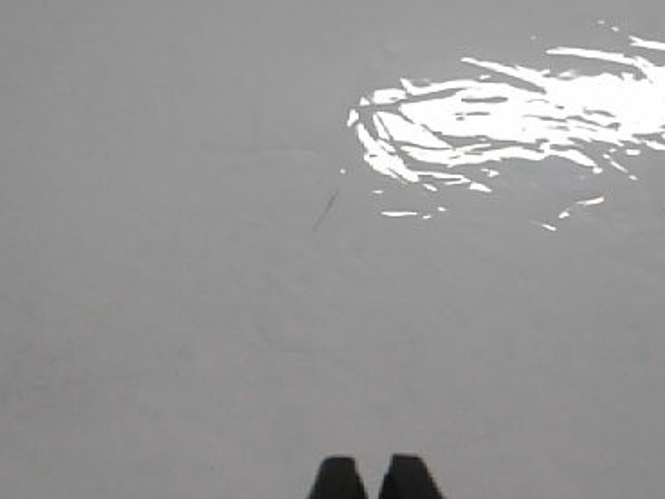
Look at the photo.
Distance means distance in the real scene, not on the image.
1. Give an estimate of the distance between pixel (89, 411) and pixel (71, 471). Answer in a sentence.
Taking depth into account, pixel (89, 411) and pixel (71, 471) are 1.8 centimetres apart.
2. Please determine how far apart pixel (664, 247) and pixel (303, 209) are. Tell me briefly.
The Euclidean distance from pixel (664, 247) to pixel (303, 209) measures 11.7 centimetres.
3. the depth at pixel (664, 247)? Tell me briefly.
Pixel (664, 247) is at a depth of 28.3 centimetres.
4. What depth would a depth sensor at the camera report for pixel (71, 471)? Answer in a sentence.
From the viewpoint of this photo, pixel (71, 471) is 26.5 centimetres away.
